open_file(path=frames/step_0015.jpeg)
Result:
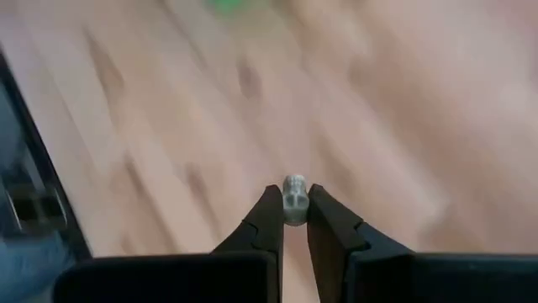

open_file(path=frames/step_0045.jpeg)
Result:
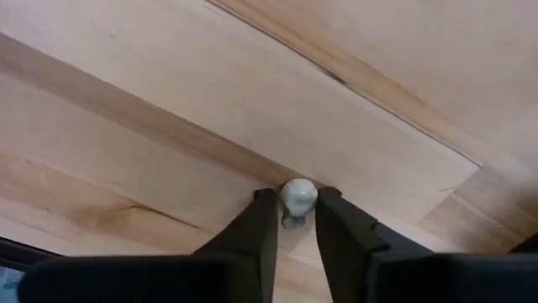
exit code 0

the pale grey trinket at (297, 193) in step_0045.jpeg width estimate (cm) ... 1
